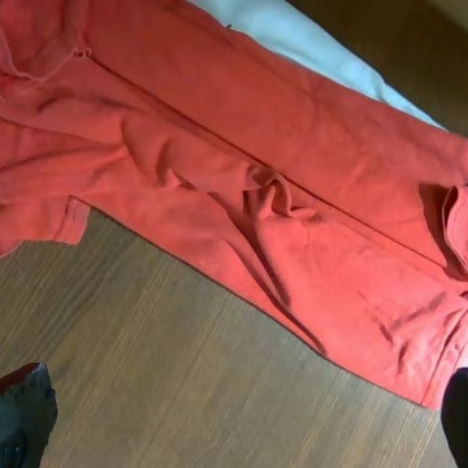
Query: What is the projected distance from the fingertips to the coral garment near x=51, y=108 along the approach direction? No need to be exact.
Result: 8 in
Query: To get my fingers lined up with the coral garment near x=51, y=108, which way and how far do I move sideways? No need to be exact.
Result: 5 in to the left
